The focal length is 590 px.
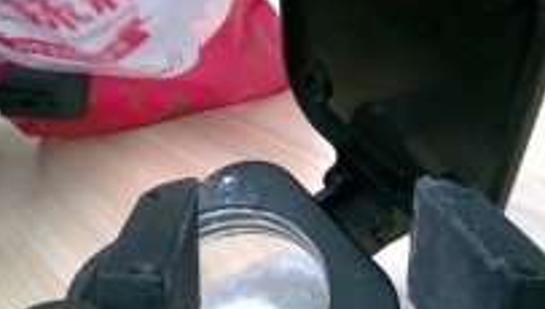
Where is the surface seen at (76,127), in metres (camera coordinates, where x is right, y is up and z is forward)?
(-0.104, 0.014, 0.307)

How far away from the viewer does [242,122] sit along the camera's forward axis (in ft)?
0.975

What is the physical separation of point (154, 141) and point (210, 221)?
150mm

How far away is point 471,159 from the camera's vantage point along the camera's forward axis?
0.094 metres

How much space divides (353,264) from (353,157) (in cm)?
2.9

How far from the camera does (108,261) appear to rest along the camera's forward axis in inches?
2.88

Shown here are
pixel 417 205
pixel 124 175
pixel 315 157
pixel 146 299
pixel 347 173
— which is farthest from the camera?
pixel 124 175

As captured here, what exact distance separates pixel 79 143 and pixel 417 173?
23.5 centimetres

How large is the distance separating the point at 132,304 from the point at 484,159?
0.186 ft

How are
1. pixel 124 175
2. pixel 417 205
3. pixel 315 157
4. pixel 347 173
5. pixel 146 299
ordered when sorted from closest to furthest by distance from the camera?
1. pixel 146 299
2. pixel 417 205
3. pixel 347 173
4. pixel 315 157
5. pixel 124 175

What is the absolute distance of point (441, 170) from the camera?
116 mm

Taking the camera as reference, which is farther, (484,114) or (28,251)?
(28,251)

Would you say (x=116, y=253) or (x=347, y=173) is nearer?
(x=116, y=253)

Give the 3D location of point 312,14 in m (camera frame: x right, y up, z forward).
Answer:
(0.010, 0.034, 0.145)

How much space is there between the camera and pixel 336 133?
0.156 meters

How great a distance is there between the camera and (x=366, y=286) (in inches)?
5.43

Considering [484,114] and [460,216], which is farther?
[484,114]

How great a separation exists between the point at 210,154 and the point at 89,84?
0.217 feet

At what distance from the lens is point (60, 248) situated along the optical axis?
27.6 cm

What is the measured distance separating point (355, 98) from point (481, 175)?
2.19 inches

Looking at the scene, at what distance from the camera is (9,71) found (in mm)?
246

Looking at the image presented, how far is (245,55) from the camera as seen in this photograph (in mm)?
284

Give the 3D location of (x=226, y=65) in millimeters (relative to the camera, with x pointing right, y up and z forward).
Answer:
(-22, 42, 283)
